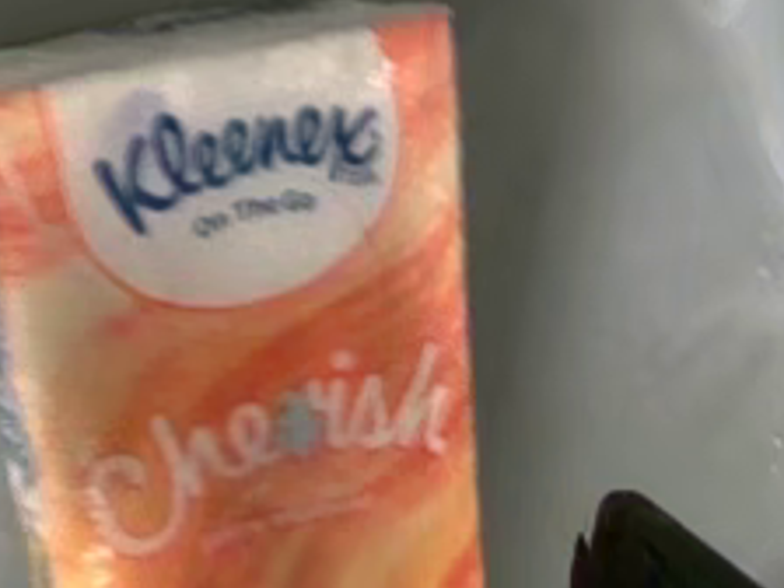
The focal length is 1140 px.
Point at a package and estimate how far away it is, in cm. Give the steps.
Location: (208, 166)
Endpoints: (6, 416), (467, 330)
Size in pixels = √((467 − 6)² + (416 − 330)²) = 469 px
Real size ≈ 4.7 cm
Distance from the camera = focal length × real size / size in pixels = 1140 × 4.7 / 469 = 11.4 cm
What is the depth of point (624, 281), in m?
0.174
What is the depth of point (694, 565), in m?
0.078
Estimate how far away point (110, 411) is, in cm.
10.4
